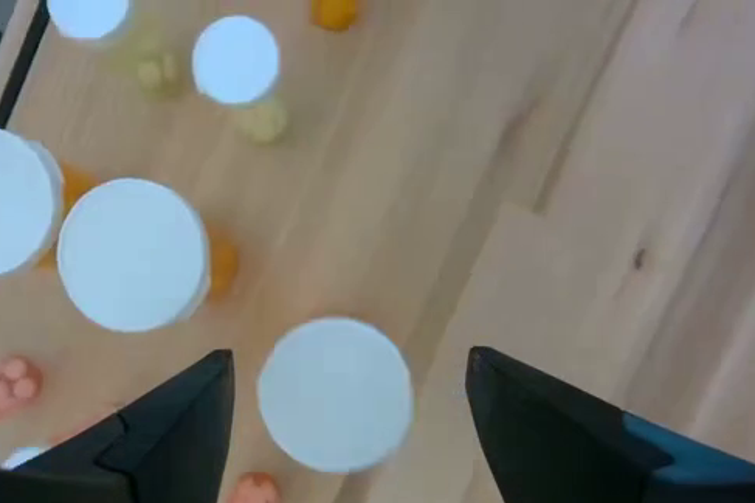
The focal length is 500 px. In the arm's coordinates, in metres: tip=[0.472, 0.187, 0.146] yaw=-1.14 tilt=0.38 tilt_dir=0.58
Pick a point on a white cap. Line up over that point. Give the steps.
White cap: at (335, 387)
Where the gripper would land: (347, 354)
Offset right in the picture ≈ -0.003 m
Offset up in the picture ≈ -0.010 m
Picture right, in the arm's axes = (cos(yaw), sin(yaw)) = (cos(-1.14), sin(-1.14)) = (0.418, -0.909)
Picture up, in the arm's axes = (-sin(yaw), cos(yaw)) = (0.909, 0.418)
Move = offset right × picture right + offset up × picture up = -0.003 × (0.418, -0.909) + (-0.010) × (0.909, 0.418) = (-0.010, -0.001) m
New position = tip + move = (0.472, 0.187) + (-0.010, -0.001) = (0.462, 0.186) m
Length of the move = √((-0.010)² + (-0.001)²) = 0.010 m
Lined up already (within 0.02 m)? 0.010 < 0.02, so yes
